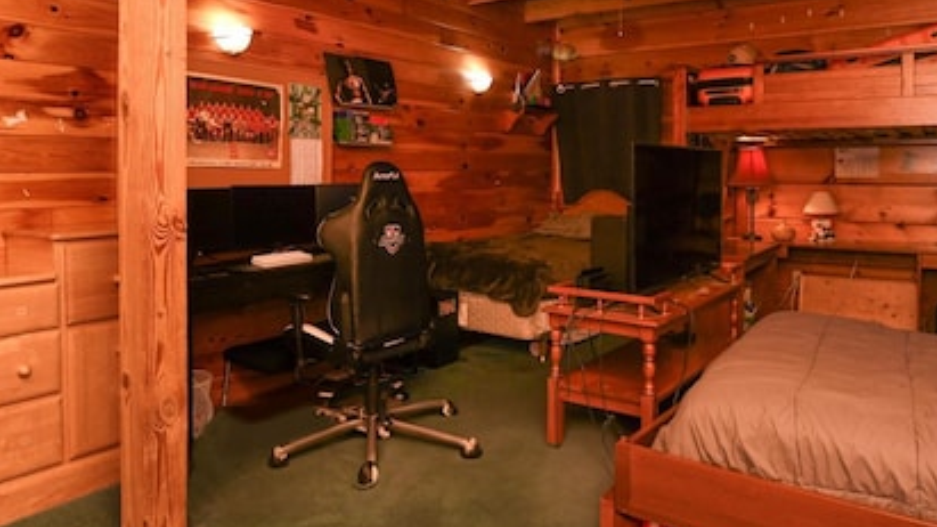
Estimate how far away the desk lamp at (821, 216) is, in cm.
470.3
